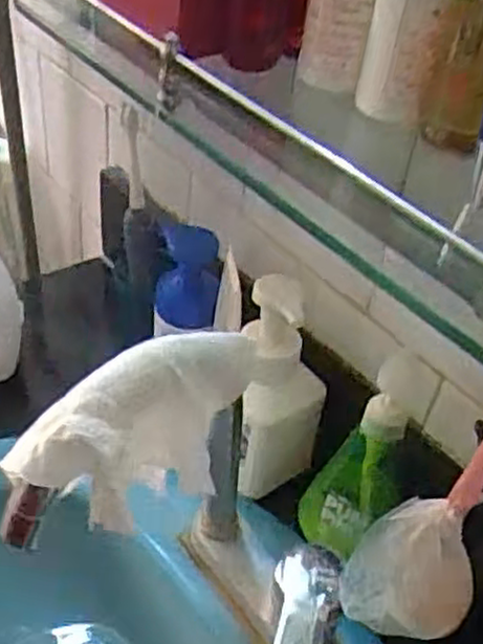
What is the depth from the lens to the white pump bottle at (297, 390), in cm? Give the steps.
Edges: (274, 272), (267, 496)
Physical size across the line of sight ≈ 17.1 cm
Apparent size = √((274 - 267)² + (496 - 272)²) = 224 px
Focal length ≈ 780 px
Depth = focal length × physical size / apparent size = 780 × 17.1 / 224 = 59.5 cm
